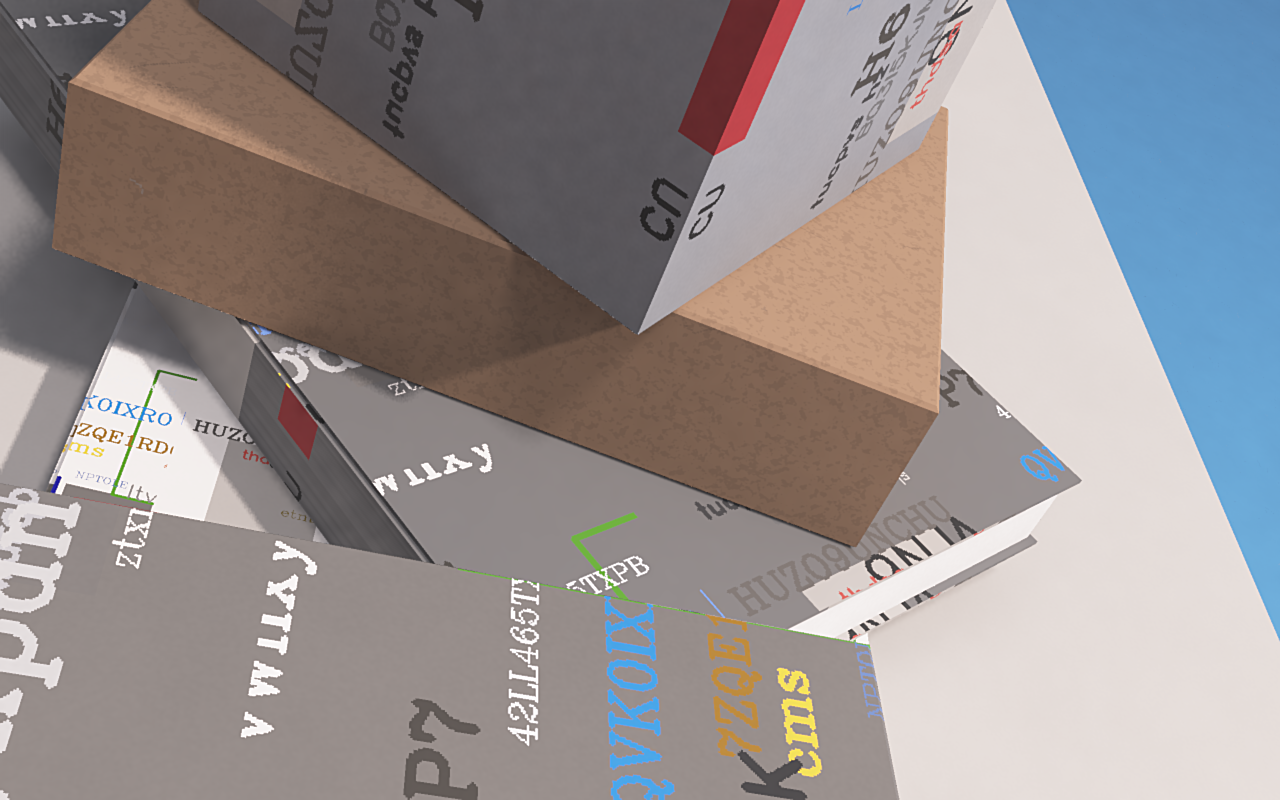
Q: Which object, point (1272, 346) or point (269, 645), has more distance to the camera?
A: point (1272, 346)
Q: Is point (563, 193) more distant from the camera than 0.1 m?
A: yes
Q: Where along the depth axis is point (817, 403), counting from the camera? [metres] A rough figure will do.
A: 0.27
